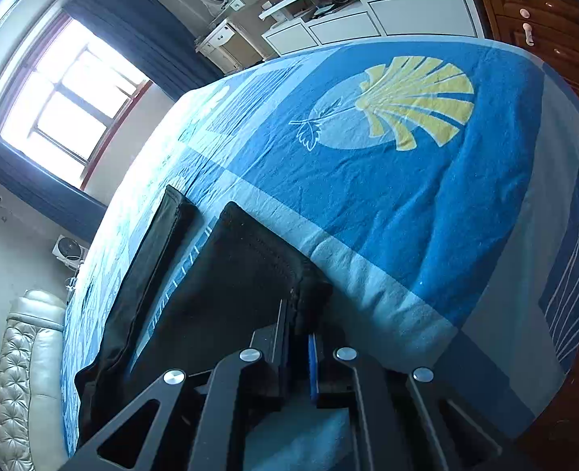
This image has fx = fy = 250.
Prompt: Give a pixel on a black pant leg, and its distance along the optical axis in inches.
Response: column 233, row 280, 5.9 in

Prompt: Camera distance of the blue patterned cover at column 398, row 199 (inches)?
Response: 4.5

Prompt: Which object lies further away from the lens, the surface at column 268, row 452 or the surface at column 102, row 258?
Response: surface at column 102, row 258

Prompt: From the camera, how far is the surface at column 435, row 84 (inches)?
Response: 5.0

